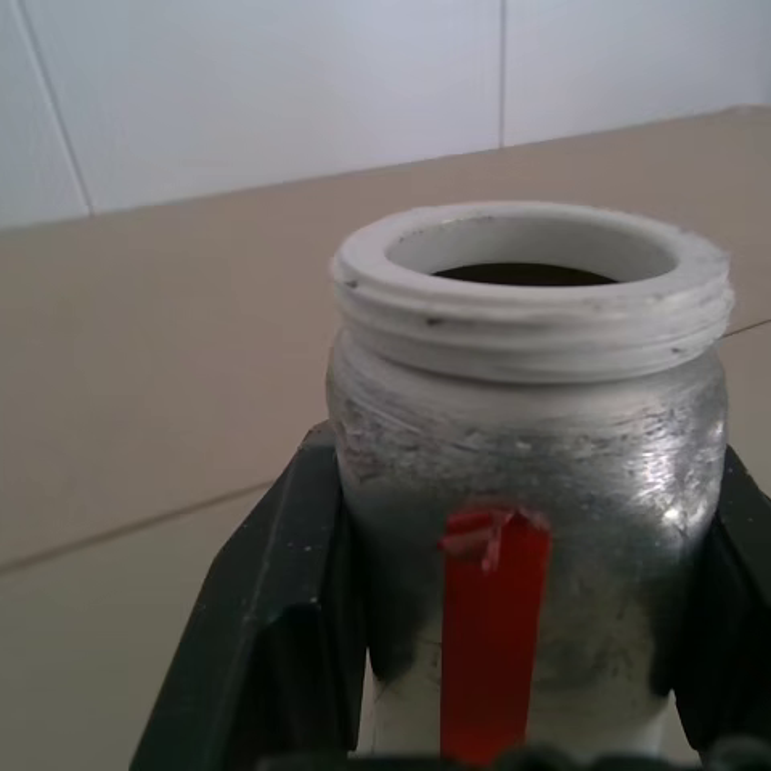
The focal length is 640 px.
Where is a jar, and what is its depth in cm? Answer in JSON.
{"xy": [524, 360], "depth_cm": 5.4}
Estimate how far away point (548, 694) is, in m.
0.07
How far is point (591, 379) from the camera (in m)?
0.05
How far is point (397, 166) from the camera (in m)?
0.59
